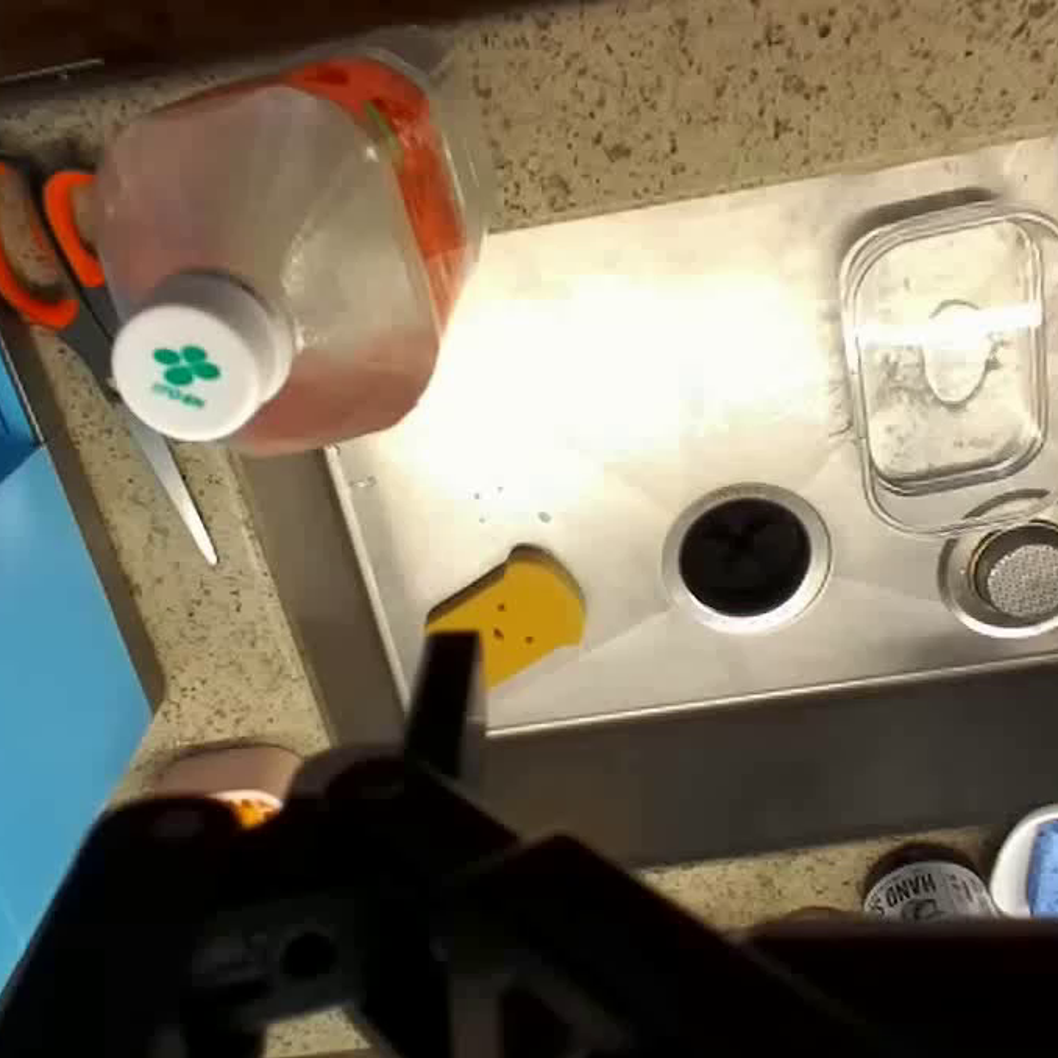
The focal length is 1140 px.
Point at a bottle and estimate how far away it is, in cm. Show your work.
Pixel: (298, 250)
Opposite edges: (215, 87), (345, 438)
Apparent span = √((345 - 215)² + (438 - 87)²) = 374 px
Actual span ≈ 8.7 cm
Distance from the camera = focal length × actual span / apparent span = 1140 × 8.7 / 374 = 26.5 cm
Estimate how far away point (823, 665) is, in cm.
80.6
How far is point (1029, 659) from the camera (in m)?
0.800
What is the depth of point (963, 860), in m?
0.679
